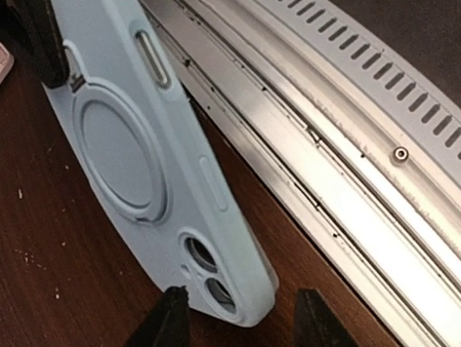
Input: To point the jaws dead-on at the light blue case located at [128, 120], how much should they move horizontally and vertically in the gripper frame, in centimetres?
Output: You'd move 3.6 centimetres to the left and 4.5 centimetres up.
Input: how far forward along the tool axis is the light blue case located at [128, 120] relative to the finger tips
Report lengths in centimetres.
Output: 3.1 centimetres forward.
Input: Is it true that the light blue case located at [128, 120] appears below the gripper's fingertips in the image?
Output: No.
